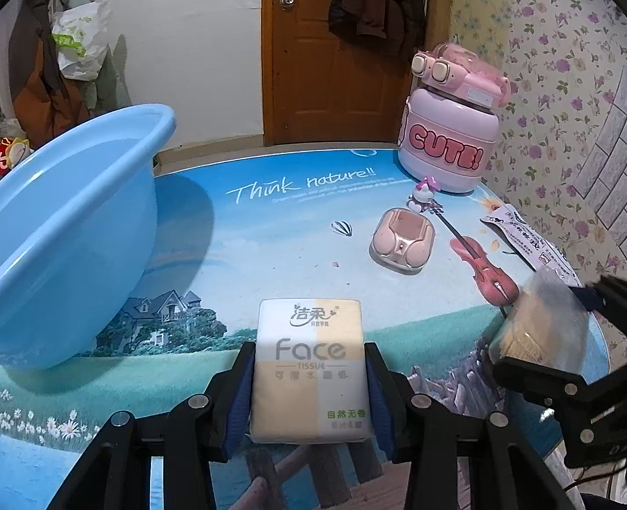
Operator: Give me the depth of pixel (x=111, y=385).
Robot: The camera is 109 mm from pixel (x=111, y=385).
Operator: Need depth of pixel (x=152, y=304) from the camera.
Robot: Estimated at 150 mm.
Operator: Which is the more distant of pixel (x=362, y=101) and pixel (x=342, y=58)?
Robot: Pixel (x=362, y=101) is further.
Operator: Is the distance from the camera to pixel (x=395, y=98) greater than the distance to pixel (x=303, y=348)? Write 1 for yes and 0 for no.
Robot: 1
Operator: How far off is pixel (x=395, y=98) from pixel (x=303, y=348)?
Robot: That's roughly 1769 mm.
